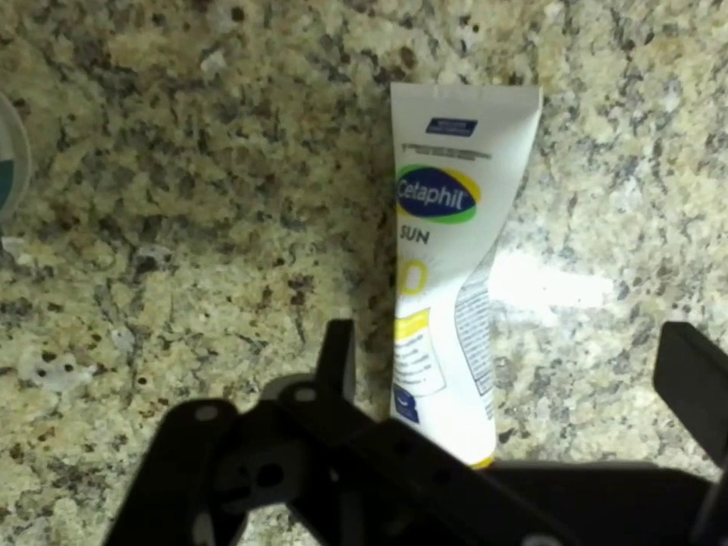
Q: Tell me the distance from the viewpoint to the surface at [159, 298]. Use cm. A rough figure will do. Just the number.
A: 21
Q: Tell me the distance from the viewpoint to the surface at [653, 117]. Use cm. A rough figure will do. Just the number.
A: 21
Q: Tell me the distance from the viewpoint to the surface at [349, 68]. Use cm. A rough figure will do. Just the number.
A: 20
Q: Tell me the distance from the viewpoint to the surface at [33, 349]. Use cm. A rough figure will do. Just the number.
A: 21
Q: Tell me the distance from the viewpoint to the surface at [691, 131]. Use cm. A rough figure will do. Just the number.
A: 21
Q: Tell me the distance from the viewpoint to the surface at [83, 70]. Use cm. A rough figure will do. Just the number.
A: 19
